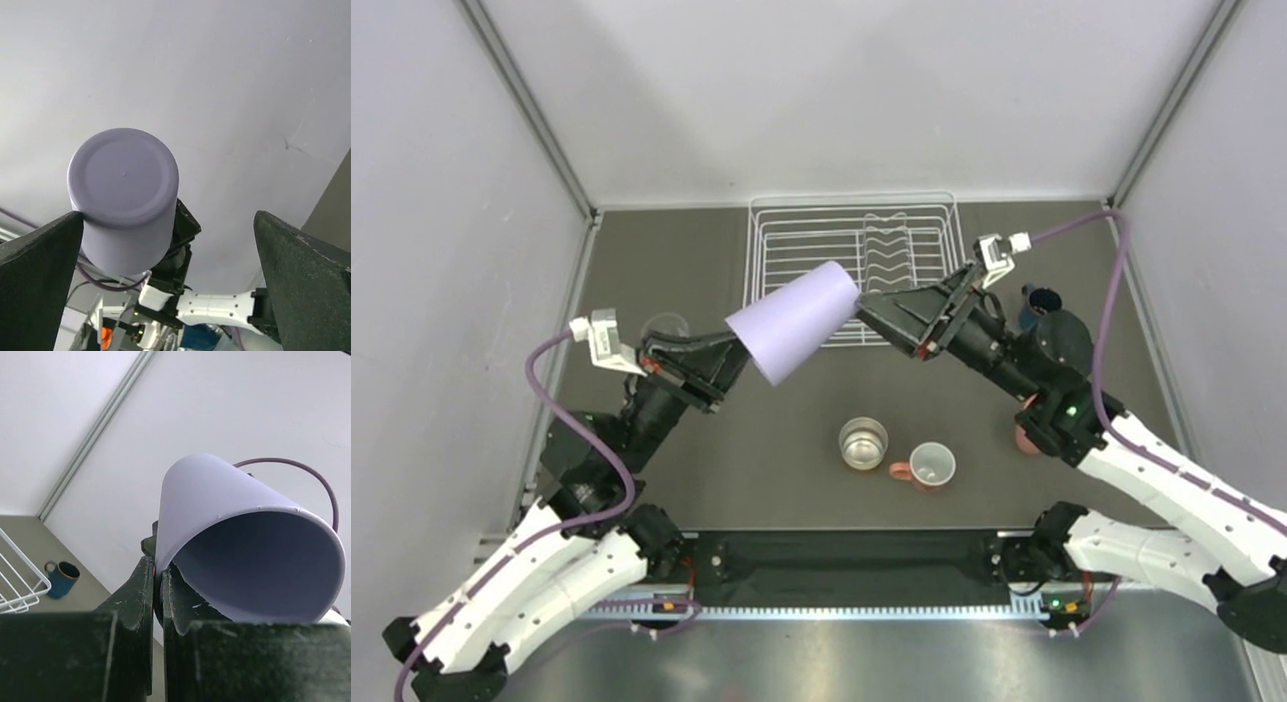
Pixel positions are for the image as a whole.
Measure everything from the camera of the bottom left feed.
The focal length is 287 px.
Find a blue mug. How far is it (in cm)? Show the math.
Pixel: (63, 578)
Endpoints: (61, 561), (64, 595)
Span in the image = √((64 - 61)² + (595 - 561)²) = 34 px
Physical span ≈ 8.4 cm
Depth = focal length × physical span / span in the image = 287 × 8.4 / 34 = 70.9 cm
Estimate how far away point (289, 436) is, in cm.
76.8
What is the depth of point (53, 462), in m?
0.945
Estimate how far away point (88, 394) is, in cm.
86.2
